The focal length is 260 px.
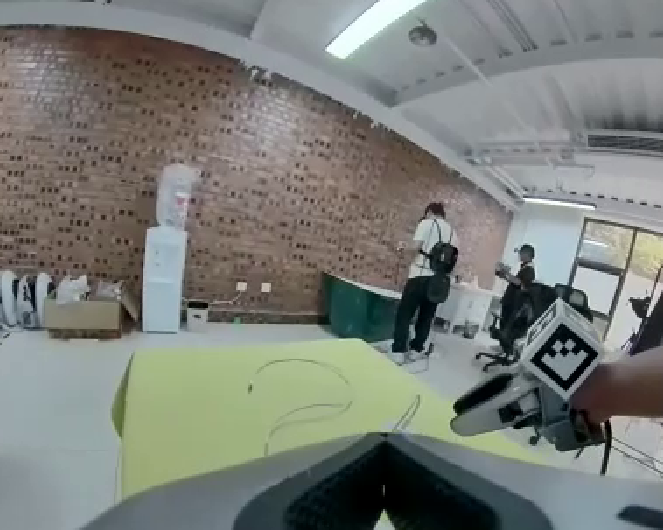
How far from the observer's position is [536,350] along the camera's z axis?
196 mm

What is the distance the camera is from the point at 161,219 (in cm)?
203.1

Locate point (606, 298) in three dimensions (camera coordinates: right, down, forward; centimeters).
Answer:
(472.0, 40.0, 308.9)

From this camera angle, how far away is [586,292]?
133.62 inches

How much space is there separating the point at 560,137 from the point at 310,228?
10.419ft

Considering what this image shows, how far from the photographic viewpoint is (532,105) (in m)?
2.122

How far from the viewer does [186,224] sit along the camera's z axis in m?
2.332

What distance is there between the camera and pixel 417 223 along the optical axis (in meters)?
3.568

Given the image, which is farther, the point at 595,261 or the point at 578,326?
the point at 595,261

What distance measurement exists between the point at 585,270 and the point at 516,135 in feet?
9.531

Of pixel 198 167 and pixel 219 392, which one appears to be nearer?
pixel 219 392

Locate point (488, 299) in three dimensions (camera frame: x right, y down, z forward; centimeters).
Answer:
(260.8, 53.1, 387.1)

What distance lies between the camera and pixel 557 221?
398.6 centimetres

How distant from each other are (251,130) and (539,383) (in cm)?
279.7

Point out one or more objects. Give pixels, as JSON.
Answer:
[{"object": "water dispenser", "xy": [170, 263]}]

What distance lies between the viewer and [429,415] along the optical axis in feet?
1.480

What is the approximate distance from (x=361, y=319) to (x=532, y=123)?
9.824ft

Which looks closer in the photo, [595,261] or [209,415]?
[209,415]
